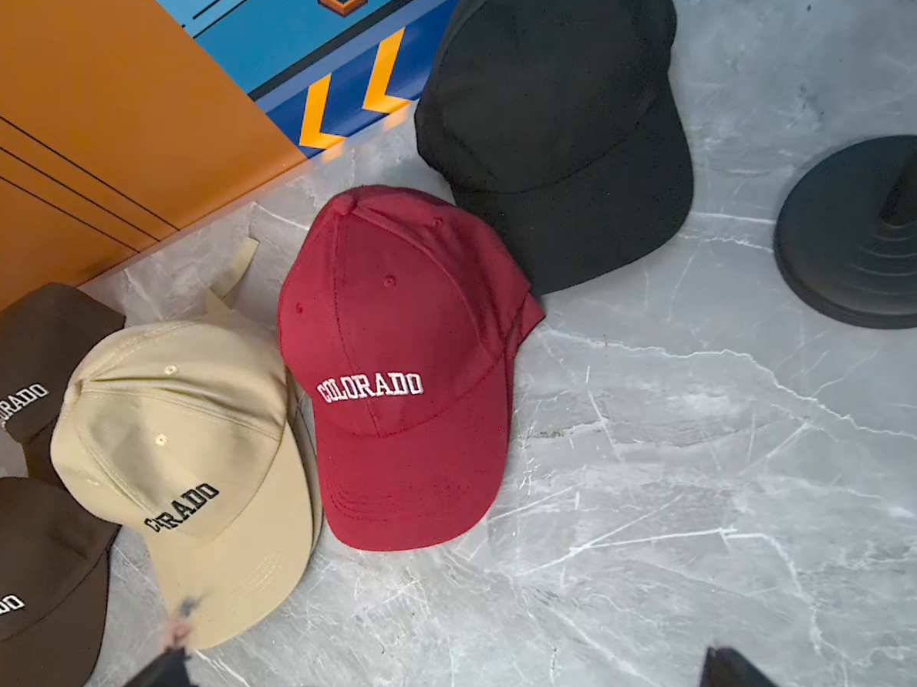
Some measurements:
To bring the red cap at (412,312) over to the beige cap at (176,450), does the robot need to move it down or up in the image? Down.
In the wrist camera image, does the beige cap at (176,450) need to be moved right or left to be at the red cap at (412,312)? Right.
